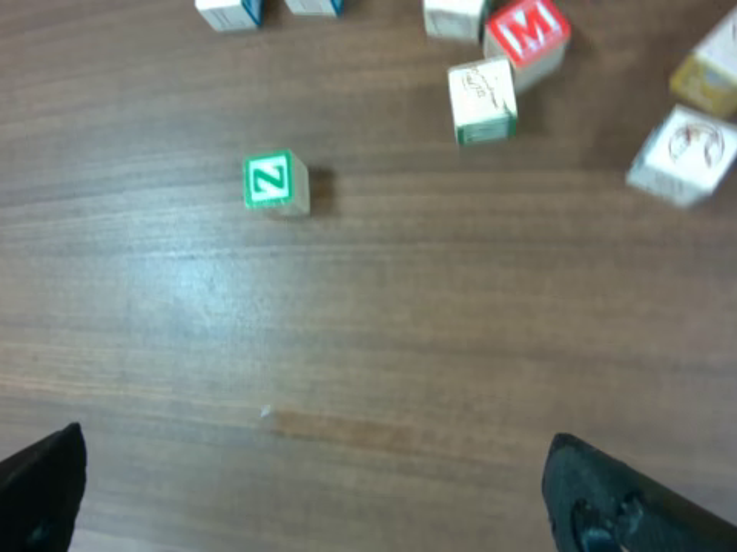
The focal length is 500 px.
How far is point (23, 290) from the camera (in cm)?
36.5
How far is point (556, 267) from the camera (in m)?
0.26
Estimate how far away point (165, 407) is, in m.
0.32
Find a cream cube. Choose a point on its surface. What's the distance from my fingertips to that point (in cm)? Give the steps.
Where the fingertips would meet: at (313, 457), depth ≈ 9.5 cm
Cream cube: at (693, 146), depth ≈ 22.3 cm
Ahead = object depth − fingertip depth = 22.3 − 9.5 = 12.8 cm
Right of the fingertips ≈ 17.2 cm
Down from the fingertips ≈ -9.3 cm
Distance = √(ahead² + right² + down²) = √(12.8² + 17.2² + (-9.3)²) = 23.4 cm
